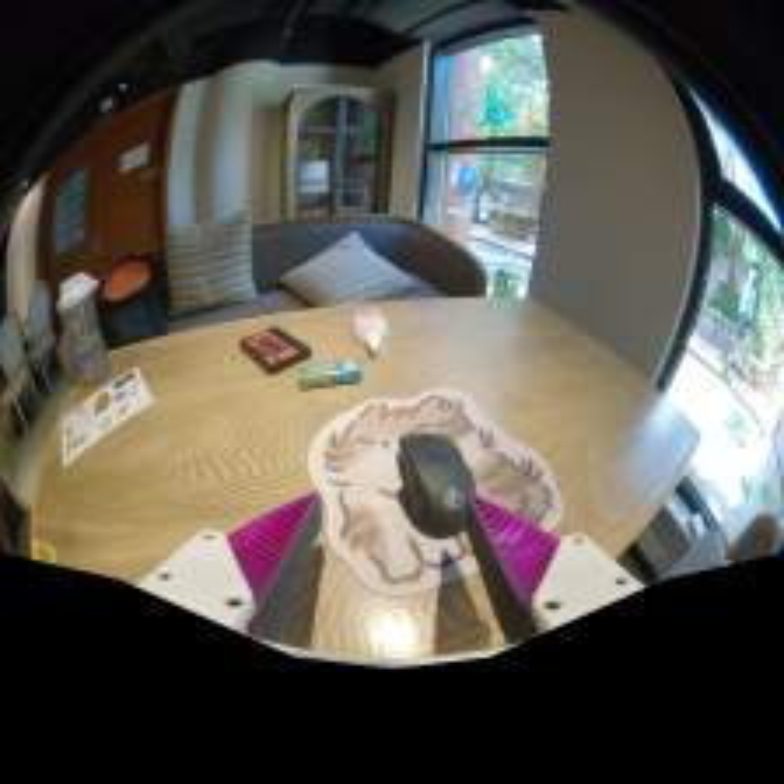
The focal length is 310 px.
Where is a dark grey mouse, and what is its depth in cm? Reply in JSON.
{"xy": [435, 481], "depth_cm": 25.7}
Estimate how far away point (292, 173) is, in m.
1.716
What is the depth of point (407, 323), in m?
0.607
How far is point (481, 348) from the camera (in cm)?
54.3
